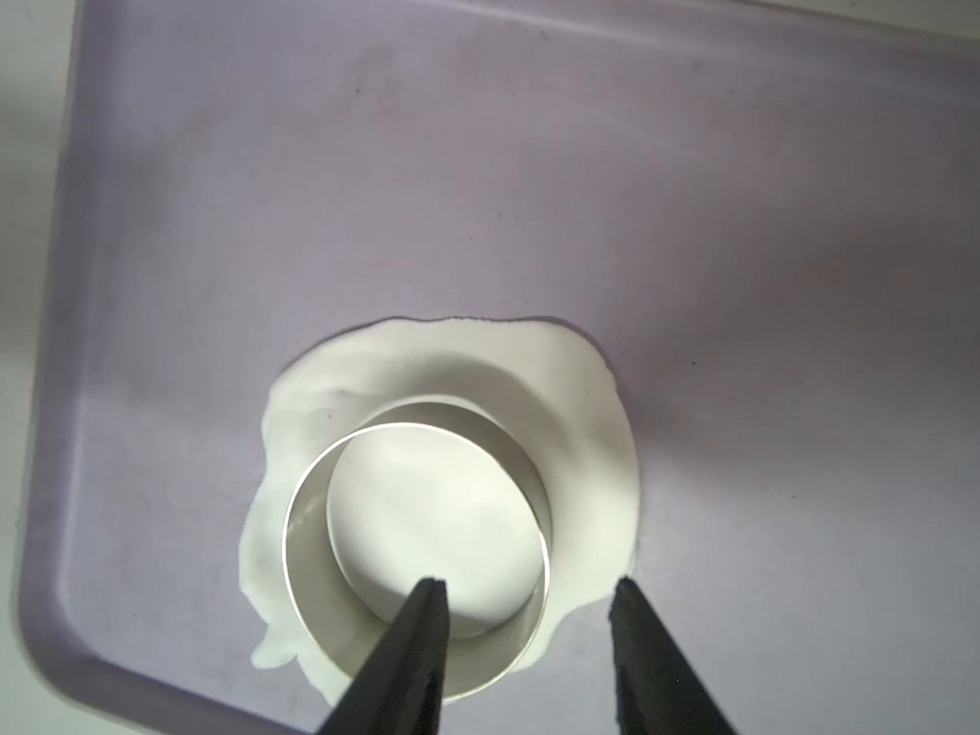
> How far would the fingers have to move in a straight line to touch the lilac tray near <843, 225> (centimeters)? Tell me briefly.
Right now, the lilac tray near <843, 225> is 13.7cm from the gripper tips.
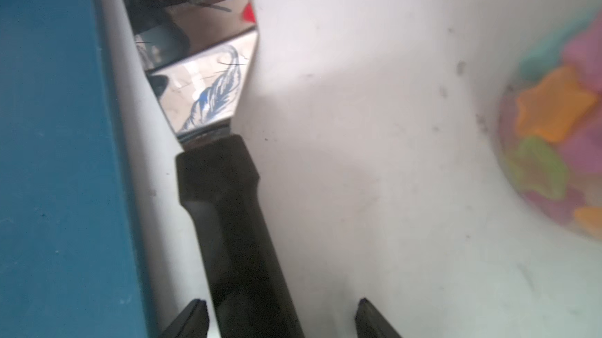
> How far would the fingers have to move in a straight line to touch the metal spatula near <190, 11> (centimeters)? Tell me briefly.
Right now, the metal spatula near <190, 11> is 13.1cm from the gripper tips.
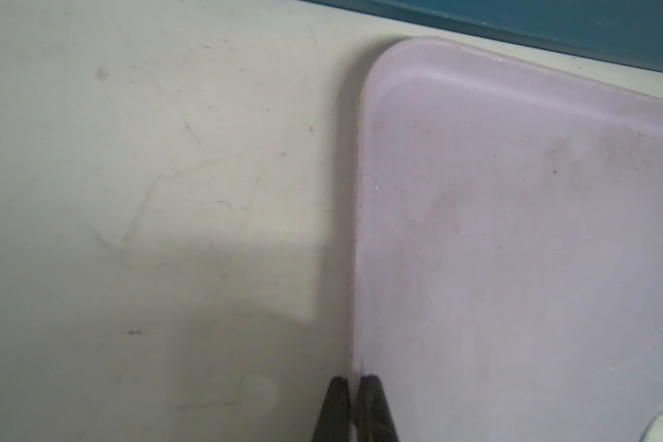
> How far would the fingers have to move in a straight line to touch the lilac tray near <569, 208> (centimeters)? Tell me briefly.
Right now, the lilac tray near <569, 208> is 11.0cm from the gripper tips.
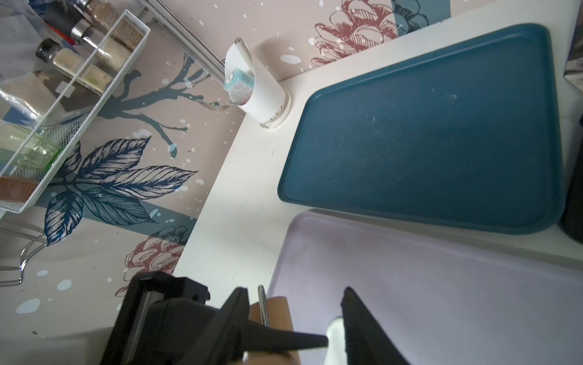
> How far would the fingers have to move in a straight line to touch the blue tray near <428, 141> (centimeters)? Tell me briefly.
Right now, the blue tray near <428, 141> is 29.2cm from the gripper tips.
